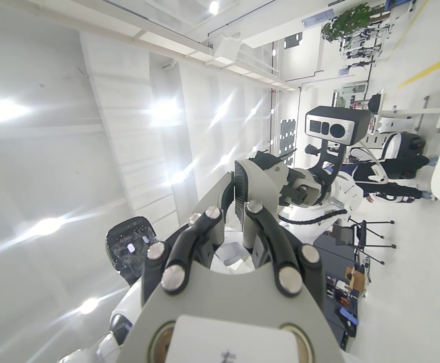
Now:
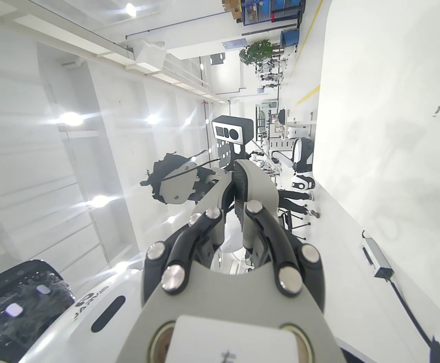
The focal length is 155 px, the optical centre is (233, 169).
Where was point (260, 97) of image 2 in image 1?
[341, 80]
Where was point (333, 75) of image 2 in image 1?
out of view
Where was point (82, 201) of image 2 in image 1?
[167, 175]
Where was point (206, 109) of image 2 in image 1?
[273, 98]
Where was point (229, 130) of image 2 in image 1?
[330, 125]
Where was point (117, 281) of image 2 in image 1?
hidden
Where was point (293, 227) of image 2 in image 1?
[368, 243]
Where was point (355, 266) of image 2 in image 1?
out of view
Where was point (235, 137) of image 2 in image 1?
[339, 135]
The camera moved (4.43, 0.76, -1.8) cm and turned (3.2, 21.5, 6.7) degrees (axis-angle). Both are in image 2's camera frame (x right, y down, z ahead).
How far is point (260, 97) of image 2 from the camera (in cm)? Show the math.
Same point in image 1: (341, 80)
Lens distortion: small
With the camera's turn undone = (341, 80) rotated by (-3.2, -21.5, -6.7) degrees = (260, 96)
Disparity in y = 96 - 97 = -1 px, too small to triangulate
Depth by eye ≈ 698.1 cm
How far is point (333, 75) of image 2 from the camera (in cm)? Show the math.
Same point in image 1: out of view, so can't triangulate
Depth by eye ≈ 45.6 cm
